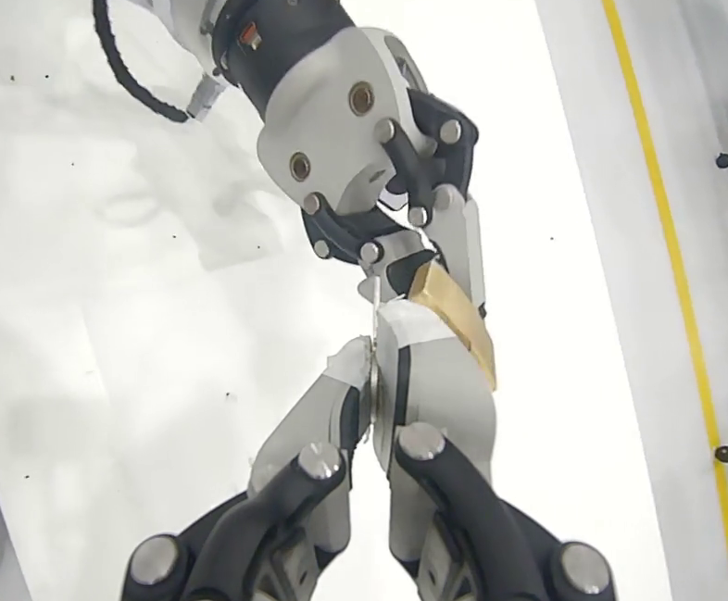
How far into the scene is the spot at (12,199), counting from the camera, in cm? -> 27.7 cm.
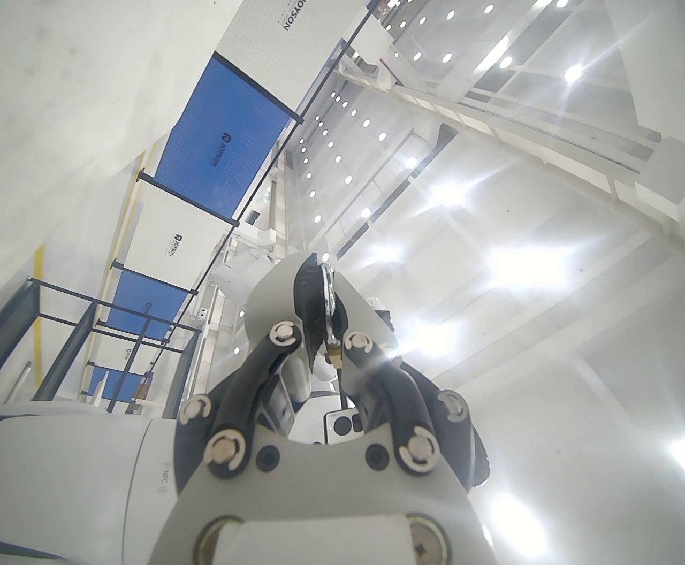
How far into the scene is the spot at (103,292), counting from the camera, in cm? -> 375.8 cm.
